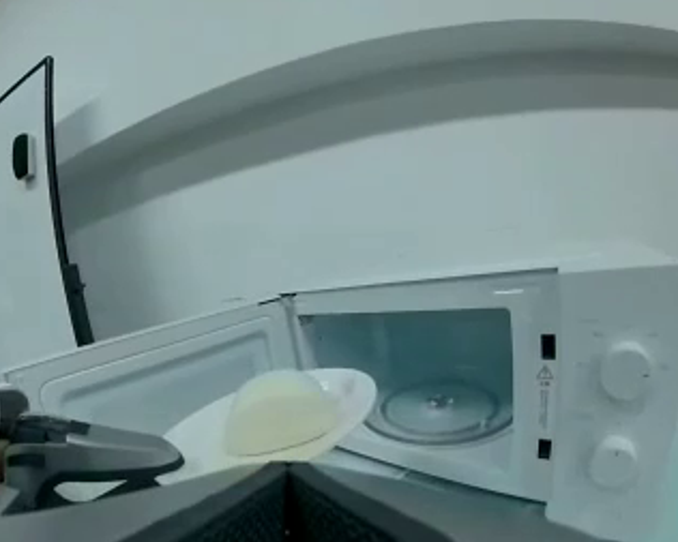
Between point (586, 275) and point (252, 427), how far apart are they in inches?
10.23

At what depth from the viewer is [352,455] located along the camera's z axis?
0.445 metres

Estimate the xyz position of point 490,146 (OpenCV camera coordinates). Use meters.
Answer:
(0.392, -0.318, 0.796)

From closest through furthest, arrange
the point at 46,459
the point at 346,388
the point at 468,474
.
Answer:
the point at 46,459 → the point at 346,388 → the point at 468,474

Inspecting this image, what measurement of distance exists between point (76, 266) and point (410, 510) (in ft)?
2.733

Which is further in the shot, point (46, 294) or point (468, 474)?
point (46, 294)

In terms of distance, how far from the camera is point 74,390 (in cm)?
25.2

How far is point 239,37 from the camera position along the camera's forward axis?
0.666 metres

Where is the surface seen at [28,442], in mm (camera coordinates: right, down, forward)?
(-167, 94, 115)

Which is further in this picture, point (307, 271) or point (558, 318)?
point (307, 271)

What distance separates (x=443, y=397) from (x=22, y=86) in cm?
127.2

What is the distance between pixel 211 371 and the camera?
0.378 metres

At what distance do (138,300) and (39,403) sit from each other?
74.7cm

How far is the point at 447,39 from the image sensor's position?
680 mm

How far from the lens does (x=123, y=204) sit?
88.1 cm

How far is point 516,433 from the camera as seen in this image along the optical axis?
0.294m

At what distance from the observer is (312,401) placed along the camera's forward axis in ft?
0.677

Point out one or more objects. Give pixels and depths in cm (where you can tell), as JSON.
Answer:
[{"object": "dish", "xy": [344, 397], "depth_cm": 23.0}, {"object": "control knobs", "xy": [623, 371]}]
